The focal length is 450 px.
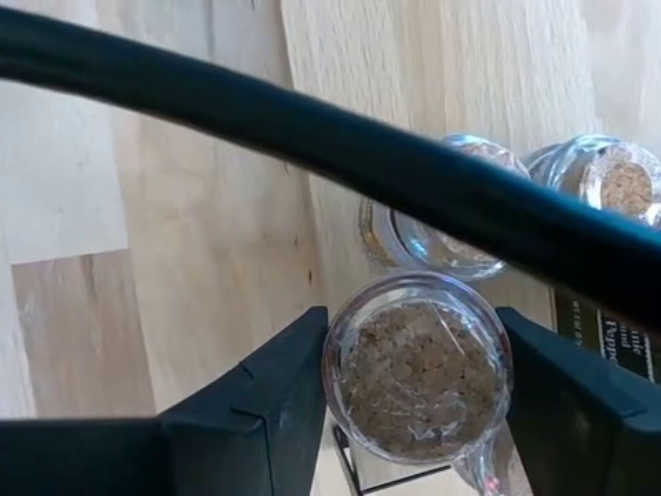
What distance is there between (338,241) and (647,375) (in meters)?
0.109

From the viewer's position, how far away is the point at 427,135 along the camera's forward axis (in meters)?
0.167

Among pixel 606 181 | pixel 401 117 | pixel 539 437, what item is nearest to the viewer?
pixel 539 437

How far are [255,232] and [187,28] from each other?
0.094m

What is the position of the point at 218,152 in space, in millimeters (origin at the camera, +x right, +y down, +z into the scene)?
(-49, -42, 201)

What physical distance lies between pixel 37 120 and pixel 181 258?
0.079 metres

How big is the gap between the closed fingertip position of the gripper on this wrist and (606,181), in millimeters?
64

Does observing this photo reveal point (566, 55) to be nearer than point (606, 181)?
No

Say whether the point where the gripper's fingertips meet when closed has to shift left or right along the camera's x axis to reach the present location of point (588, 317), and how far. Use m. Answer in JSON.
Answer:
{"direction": "right", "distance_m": 0.070}

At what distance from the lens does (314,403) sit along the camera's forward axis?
3.34 inches

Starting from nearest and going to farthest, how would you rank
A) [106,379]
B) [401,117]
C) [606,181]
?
1. [606,181]
2. [401,117]
3. [106,379]

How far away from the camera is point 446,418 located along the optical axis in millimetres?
81

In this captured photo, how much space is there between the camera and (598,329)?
14.4 cm

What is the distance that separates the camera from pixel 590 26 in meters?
0.178

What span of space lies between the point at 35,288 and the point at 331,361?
158mm

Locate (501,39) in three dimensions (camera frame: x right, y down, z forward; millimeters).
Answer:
(69, -84, 173)

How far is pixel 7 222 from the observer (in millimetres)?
189

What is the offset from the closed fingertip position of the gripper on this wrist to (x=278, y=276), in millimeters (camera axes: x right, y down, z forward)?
(-43, -6, 96)

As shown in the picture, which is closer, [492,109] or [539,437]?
[539,437]

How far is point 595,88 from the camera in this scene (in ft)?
0.585

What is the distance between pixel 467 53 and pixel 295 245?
0.356ft

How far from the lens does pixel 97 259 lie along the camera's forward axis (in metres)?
0.193

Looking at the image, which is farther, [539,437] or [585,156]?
[585,156]

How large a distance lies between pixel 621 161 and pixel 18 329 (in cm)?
22.3

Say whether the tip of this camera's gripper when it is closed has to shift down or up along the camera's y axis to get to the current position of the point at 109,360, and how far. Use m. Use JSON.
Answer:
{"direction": "down", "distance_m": 0.028}

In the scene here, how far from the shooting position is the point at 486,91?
6.75 inches

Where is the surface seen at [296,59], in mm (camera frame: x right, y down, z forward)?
(-12, -68, 162)
